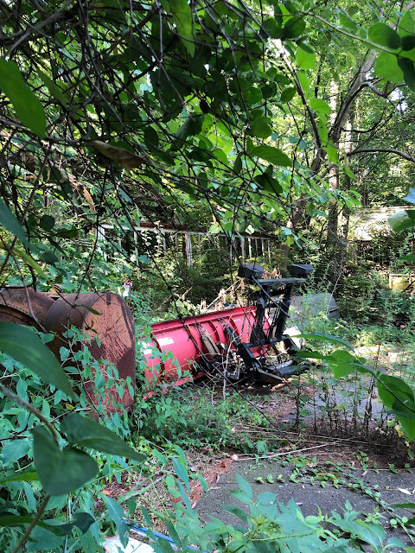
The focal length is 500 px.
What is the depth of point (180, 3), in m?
0.803
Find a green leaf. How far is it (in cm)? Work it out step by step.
Position in the image: (96, 437)
Endpoints: (62, 421), (144, 459)
Size in pixels = sqrt((144 - 62)^2 + (459 - 421)^2) = 90 px
Actual size ≈ 10.1 cm
Distance from the camera = focal length * actual size / size in pixels = 500 * 10.1 / 90 = 56.1 cm
